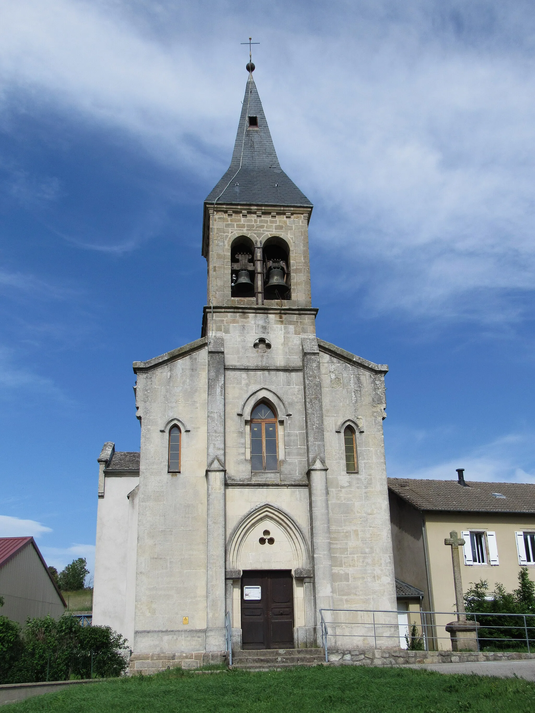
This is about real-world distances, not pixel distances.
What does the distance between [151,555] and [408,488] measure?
1388 centimetres

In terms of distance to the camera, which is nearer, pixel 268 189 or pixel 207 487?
pixel 207 487

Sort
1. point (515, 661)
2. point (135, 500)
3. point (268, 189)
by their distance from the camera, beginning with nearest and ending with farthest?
point (515, 661)
point (135, 500)
point (268, 189)

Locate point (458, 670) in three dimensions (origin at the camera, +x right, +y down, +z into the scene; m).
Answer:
(3.97, 6.52, 14.07)

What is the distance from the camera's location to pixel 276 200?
22.4m

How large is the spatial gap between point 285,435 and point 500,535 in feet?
40.9

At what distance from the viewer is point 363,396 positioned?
795 inches

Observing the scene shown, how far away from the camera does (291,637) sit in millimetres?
17719

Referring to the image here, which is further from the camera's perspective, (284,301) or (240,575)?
(284,301)

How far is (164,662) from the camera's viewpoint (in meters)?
16.9

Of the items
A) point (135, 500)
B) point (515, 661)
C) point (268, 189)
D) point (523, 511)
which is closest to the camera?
point (515, 661)

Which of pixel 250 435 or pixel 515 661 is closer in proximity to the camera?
pixel 515 661

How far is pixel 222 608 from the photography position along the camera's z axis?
56.6 feet

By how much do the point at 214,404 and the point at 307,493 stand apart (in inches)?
142

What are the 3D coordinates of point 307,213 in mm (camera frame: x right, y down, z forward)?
(1316, -4751, 22531)

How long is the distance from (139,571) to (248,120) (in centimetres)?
1661

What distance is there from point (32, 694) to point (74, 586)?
55.9 m

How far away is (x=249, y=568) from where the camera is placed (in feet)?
59.6

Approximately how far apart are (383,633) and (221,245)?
1237 centimetres

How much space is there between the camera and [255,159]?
2433 centimetres

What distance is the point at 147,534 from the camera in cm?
1808

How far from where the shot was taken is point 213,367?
19703mm

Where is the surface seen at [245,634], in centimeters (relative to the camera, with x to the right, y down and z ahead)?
(-58, 729, 1775)
